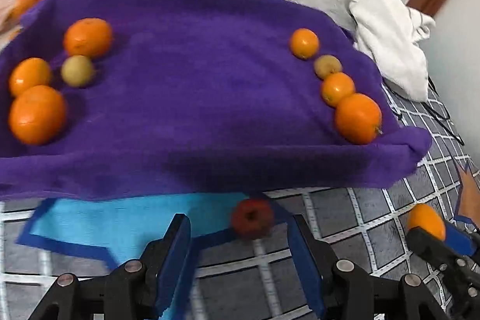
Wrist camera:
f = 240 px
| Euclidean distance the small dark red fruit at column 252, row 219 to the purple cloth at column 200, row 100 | 9.3 cm. |
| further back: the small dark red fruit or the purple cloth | The purple cloth. |
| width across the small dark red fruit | 2.4 cm. |
